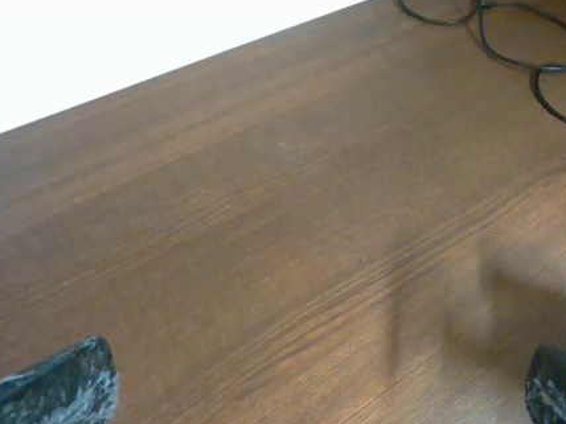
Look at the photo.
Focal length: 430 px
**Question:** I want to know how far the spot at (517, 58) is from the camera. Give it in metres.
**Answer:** 0.622 metres

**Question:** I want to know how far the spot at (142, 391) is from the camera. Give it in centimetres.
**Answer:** 38.1 centimetres

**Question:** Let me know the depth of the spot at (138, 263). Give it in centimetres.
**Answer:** 44.9 centimetres

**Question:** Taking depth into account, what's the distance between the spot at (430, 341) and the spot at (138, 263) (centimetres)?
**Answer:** 29.8 centimetres

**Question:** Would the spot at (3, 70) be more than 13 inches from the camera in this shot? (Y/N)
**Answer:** Y

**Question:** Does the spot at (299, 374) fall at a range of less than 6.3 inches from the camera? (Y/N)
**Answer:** N

